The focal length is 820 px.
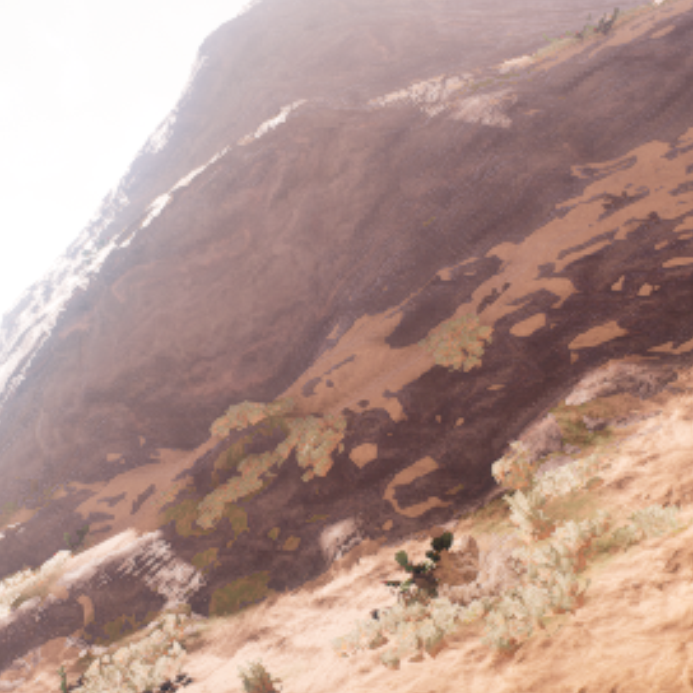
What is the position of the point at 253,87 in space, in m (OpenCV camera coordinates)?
(-4.17, -11.23, 34.86)

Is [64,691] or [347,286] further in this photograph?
[347,286]

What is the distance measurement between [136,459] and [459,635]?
12.4m

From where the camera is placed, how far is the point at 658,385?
10096mm

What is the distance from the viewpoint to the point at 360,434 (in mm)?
12775

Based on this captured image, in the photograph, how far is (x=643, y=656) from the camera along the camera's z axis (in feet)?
19.2

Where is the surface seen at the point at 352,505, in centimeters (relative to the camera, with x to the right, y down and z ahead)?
(2, 226, 1178)

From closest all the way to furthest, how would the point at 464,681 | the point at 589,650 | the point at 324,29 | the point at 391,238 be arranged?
the point at 589,650 → the point at 464,681 → the point at 391,238 → the point at 324,29

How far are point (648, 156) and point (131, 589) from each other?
38.1 feet

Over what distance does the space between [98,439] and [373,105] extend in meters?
12.3

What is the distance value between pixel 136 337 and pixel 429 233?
28.6ft

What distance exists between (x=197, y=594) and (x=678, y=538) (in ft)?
24.0

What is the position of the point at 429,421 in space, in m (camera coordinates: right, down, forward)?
(1.13, 1.09, 12.25)

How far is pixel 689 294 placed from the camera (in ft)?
36.7

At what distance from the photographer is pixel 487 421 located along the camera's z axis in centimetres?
1143

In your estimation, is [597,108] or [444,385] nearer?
[444,385]

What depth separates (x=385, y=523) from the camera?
1110cm

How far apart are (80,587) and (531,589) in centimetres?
900

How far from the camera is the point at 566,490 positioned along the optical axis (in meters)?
9.53

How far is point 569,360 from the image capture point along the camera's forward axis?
37.2 ft

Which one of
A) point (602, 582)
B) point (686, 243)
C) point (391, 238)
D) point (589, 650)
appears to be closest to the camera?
point (589, 650)

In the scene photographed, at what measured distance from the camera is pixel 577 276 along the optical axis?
12.5 meters

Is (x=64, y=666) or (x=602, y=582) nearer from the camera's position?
(x=602, y=582)
